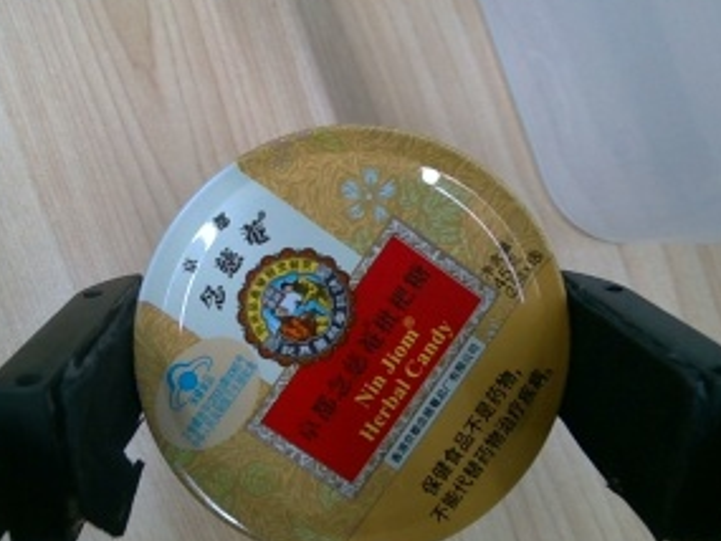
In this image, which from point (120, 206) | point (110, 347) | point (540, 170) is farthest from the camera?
point (540, 170)

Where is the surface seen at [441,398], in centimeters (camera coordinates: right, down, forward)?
(1.2, 1.9, 8.5)

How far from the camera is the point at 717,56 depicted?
0.592 ft

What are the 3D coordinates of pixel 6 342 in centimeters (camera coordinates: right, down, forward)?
(-9.5, 1.9, 13.7)

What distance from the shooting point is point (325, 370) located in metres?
0.082

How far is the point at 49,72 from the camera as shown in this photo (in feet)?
0.450

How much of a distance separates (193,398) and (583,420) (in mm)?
60

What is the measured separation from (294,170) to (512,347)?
0.042m

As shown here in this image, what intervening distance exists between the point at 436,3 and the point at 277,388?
0.128 metres

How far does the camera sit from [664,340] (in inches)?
3.02

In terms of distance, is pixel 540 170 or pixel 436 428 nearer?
pixel 436 428

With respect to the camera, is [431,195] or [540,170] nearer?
[431,195]

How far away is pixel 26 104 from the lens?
136mm

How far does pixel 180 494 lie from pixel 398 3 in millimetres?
151

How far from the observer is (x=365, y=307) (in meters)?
0.082

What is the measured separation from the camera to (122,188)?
0.142m

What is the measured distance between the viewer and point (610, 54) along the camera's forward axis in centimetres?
17.3

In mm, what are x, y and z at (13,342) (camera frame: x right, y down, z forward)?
(-93, 19, 137)

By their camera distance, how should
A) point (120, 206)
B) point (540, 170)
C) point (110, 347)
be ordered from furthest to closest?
point (540, 170) → point (120, 206) → point (110, 347)

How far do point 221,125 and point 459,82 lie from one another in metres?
0.070

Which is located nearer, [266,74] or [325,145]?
[325,145]

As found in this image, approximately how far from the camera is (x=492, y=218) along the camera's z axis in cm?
8.4

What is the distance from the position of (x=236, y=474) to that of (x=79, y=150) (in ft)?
0.336
